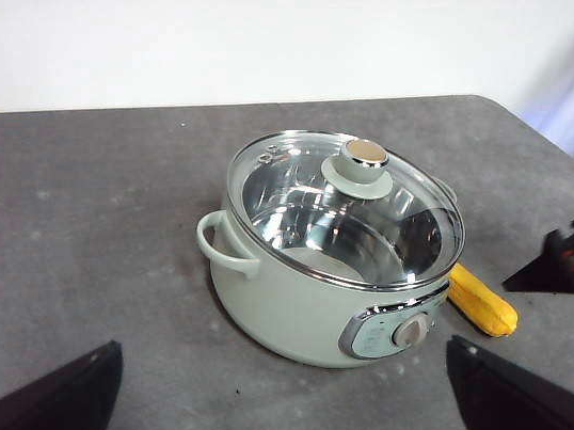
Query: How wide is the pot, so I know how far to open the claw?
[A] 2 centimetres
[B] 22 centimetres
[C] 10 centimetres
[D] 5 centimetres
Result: B
